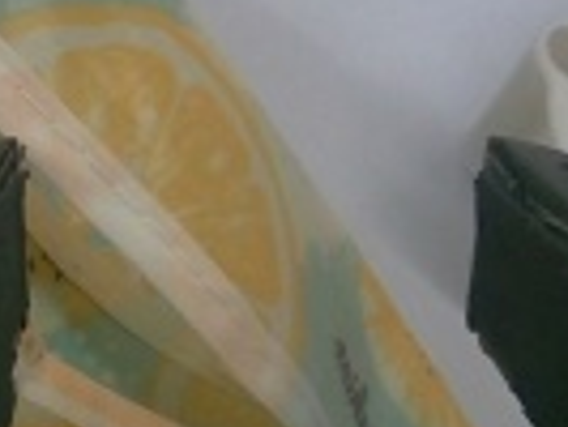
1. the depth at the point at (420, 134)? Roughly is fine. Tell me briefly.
Roughly 20 cm from the viewpoint.
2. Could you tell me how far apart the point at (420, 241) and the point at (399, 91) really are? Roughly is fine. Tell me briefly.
About 4 cm.
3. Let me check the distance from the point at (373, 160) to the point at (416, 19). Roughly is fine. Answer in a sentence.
It comes to 4 cm.
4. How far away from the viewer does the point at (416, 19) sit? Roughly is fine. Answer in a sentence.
I'd estimate 22 cm.
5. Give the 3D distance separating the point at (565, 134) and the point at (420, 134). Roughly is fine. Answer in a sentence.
It's about 5 cm.
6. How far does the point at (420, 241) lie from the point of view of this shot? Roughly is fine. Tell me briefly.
19 cm from the camera.
